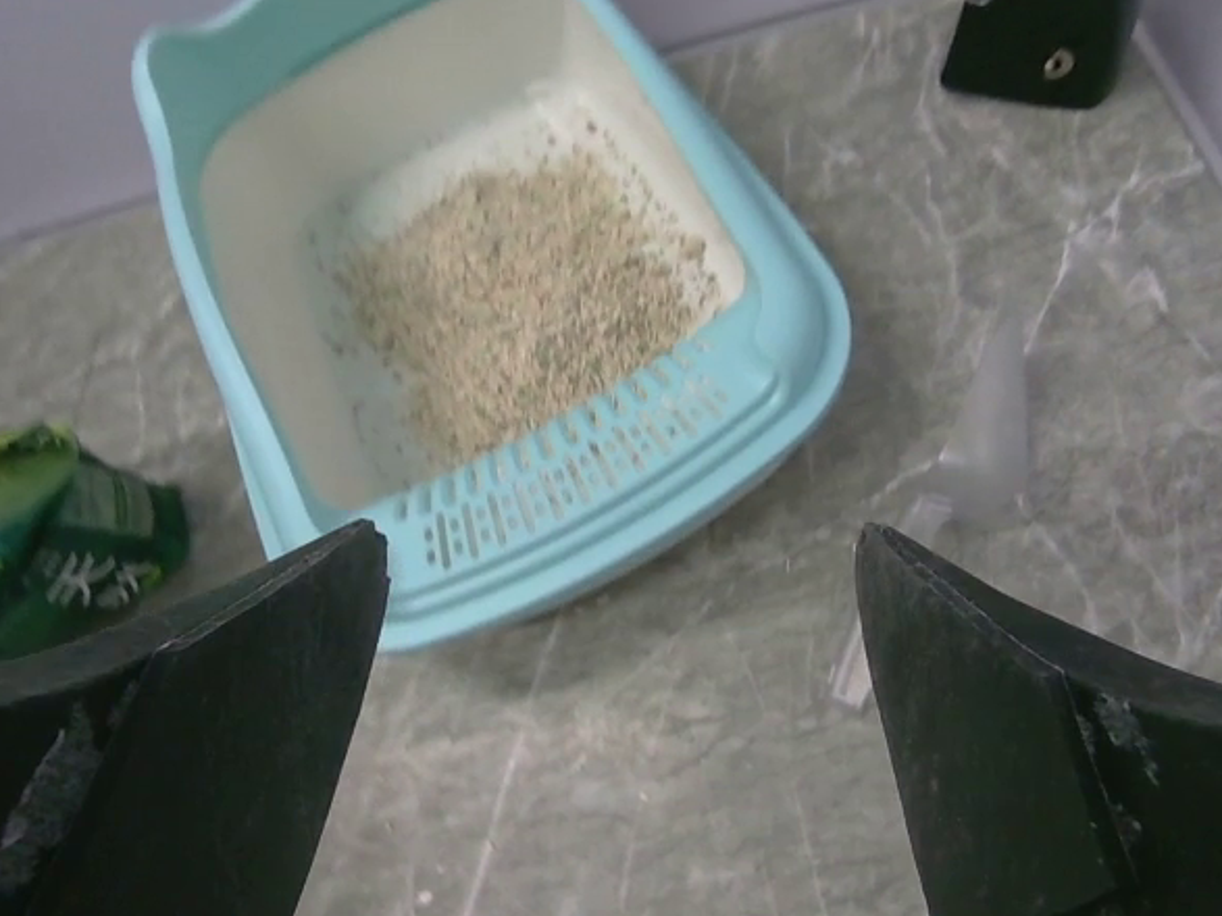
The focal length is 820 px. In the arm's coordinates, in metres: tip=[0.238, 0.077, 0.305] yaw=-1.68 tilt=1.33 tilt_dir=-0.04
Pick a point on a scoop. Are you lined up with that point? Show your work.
Scoop: at (975, 479)
Spot straight below the gripper: (784, 725)
Gap right in the picture ≈ 0.111 m
Gap up in the picture ≈ 0.126 m
Picture right, in the arm's axes = (cos(yaw), sin(yaw)) = (cos(-1.68), sin(-1.68)) = (-0.109, -0.994)
Picture up, in the arm's axes = (-sin(yaw), cos(yaw)) = (0.994, -0.109)
Move = gap right · picture right + gap up · picture up = 0.111 · (-0.109, -0.994) + 0.126 · (0.994, -0.109) = (0.113, -0.124) m
Target = tip + move = (0.238, 0.077) + (0.113, -0.124) = (0.351, -0.047) m
Length of the move = √(0.113² + (-0.124)²) = 0.168 m
Lined up (within 0.02 m)? 0.168 ≥ 0.02, so no
